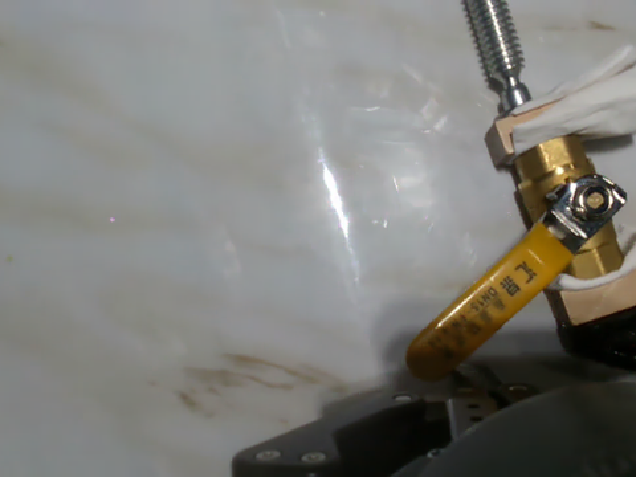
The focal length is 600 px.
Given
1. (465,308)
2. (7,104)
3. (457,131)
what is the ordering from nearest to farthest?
(465,308) < (457,131) < (7,104)

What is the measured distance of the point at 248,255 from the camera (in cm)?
27.1

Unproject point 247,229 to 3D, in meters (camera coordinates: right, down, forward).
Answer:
(-0.032, -0.004, 0.271)

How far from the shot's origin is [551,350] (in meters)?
0.255

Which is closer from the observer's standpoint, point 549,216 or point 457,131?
point 549,216

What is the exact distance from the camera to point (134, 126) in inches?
11.00

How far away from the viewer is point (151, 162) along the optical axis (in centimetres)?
27.8

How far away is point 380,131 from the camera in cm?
26.7

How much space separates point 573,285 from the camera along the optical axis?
0.227 meters

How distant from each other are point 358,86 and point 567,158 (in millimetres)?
97

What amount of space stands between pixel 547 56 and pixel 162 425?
23.6 cm

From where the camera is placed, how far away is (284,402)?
10.46 inches

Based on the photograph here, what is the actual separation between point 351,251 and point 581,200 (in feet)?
0.325

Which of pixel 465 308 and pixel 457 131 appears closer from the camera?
pixel 465 308

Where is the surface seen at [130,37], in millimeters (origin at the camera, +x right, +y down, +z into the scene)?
(-85, -91, 282)

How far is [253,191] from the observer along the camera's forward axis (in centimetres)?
27.2

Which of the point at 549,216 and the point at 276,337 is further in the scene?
the point at 276,337

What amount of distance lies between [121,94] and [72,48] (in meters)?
0.031

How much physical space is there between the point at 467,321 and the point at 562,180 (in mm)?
67

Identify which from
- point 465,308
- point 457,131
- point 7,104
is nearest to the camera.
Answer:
point 465,308

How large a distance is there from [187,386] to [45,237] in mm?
92

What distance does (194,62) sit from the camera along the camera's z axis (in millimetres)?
278

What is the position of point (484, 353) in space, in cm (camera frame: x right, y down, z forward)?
(7.3, 5.0, 25.8)
